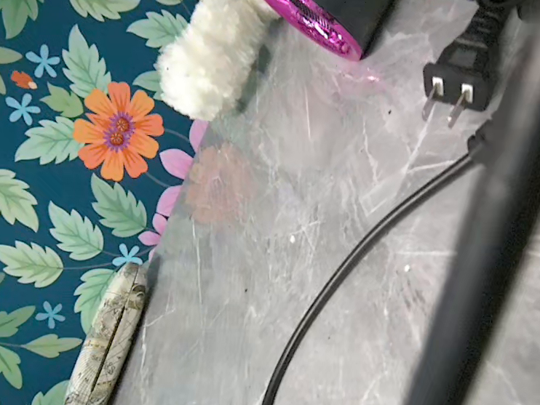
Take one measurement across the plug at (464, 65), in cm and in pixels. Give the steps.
Actual span ~ 2.5 cm
Edges: (435, 61), (497, 71)
Span in pixels = sqrt((497 - 435)**2 + (71 - 61)**2) = 63 px
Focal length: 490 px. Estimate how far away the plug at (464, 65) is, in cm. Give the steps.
Depth = focal length * actual span / span in pixels = 490 * 2.5 / 63 = 19.4 cm
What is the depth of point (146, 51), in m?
0.57
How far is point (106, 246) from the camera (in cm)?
59.5
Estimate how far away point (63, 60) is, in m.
0.53
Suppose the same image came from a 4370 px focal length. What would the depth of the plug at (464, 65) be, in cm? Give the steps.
Depth = focal length * actual span / span in pixels = 4370 * 2.5 / 63 = 173.4 cm
